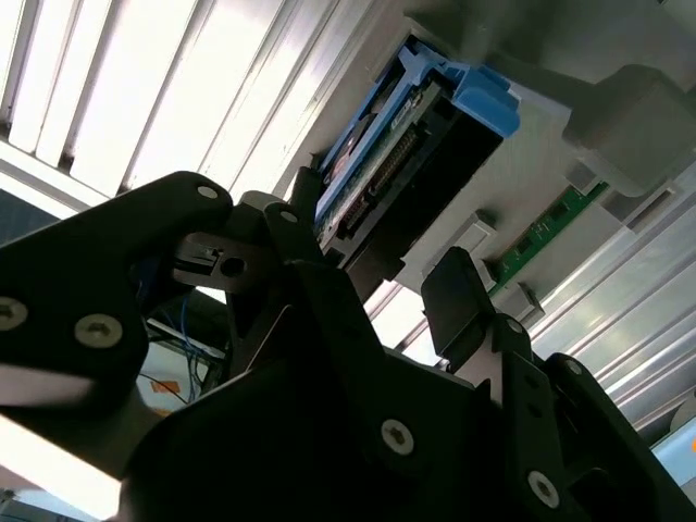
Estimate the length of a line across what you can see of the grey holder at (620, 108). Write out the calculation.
True span ≈ 3.4 cm
Edge pixels: (588, 86), (674, 165)
Apparent span = √((674 - 588)² + (165 - 86)²) = 117 px
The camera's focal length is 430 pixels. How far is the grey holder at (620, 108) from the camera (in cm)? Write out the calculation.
Depth = focal length · true span / apparent span = 430 · 3.4 / 117 = 12.5 cm
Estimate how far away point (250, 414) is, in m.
0.067
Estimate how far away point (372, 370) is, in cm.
7.4
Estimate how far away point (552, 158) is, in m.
0.264
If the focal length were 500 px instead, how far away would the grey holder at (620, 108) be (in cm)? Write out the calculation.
Depth = focal length · true span / apparent span = 500 · 3.4 / 117 = 14.5 cm
